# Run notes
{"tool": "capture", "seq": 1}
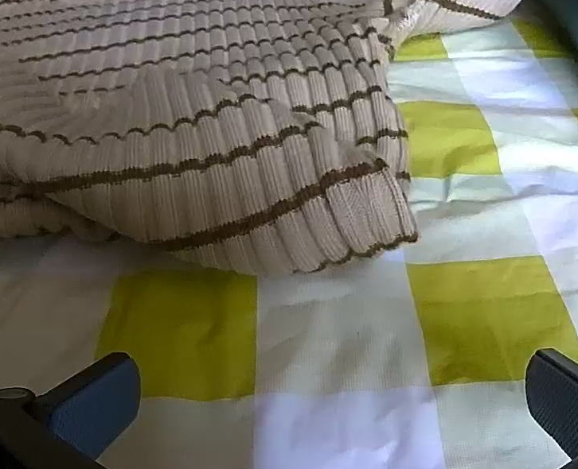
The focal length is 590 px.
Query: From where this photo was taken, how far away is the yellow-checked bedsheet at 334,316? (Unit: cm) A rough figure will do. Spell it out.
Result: Twenty centimetres.
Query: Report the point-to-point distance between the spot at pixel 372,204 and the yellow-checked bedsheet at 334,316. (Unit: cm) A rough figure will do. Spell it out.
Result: Four centimetres.
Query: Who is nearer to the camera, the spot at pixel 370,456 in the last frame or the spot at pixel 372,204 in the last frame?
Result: The spot at pixel 370,456 in the last frame.
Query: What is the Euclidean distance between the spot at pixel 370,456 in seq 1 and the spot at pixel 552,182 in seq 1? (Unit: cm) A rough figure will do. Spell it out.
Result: Sixteen centimetres.
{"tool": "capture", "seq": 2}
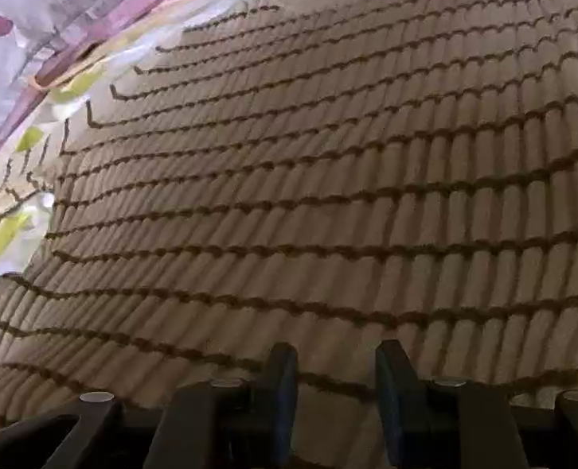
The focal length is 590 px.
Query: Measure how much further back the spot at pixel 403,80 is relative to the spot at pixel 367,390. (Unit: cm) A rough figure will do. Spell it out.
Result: Eleven centimetres.
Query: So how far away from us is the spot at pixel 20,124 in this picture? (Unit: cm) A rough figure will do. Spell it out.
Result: Sixty-five centimetres.
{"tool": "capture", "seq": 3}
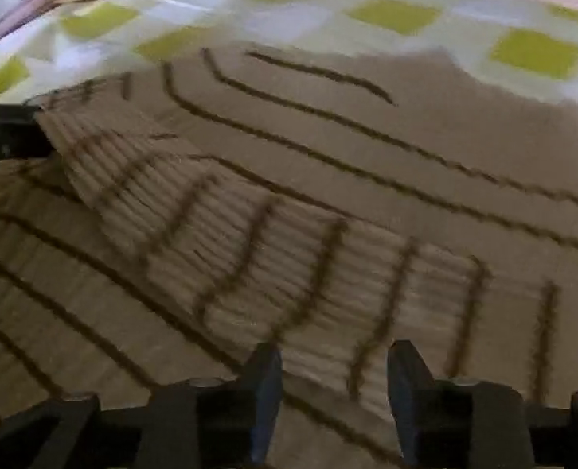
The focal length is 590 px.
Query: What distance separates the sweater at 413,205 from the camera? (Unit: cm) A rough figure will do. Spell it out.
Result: Twenty-six centimetres.
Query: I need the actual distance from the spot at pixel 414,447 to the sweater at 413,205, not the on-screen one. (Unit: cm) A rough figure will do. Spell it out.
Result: Eighteen centimetres.
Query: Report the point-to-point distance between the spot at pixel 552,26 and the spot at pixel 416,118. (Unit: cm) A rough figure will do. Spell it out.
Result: Eighteen centimetres.
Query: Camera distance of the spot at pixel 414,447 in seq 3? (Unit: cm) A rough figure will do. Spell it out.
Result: Nine centimetres.
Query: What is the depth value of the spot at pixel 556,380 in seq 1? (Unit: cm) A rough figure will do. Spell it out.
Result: Eleven centimetres.
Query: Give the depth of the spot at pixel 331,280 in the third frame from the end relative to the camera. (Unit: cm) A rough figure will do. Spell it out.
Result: Twenty-one centimetres.
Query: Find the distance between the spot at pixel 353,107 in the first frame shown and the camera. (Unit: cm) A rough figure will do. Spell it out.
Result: Twenty-eight centimetres.
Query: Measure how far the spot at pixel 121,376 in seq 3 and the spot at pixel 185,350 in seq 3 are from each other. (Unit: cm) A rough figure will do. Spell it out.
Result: Three centimetres.
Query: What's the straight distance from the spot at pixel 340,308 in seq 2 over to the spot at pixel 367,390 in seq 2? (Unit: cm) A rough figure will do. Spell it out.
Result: Four centimetres.
